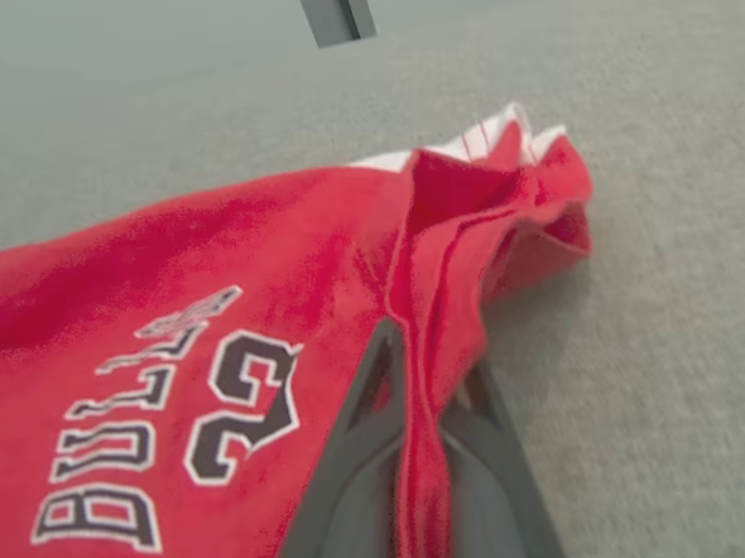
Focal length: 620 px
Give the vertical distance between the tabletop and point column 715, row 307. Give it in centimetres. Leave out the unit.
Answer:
0.0
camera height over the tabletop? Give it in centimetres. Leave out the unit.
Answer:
11.1
